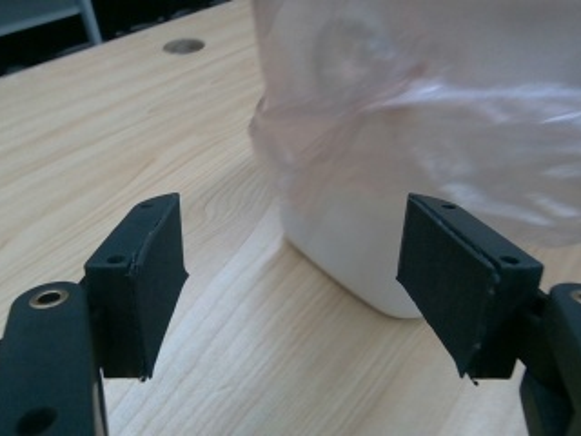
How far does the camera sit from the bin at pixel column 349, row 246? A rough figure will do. 19cm.
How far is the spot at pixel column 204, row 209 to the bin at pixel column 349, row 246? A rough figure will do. 11cm.
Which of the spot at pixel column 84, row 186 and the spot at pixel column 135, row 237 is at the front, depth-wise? The spot at pixel column 135, row 237.
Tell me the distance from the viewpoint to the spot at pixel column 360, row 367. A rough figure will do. 18cm.
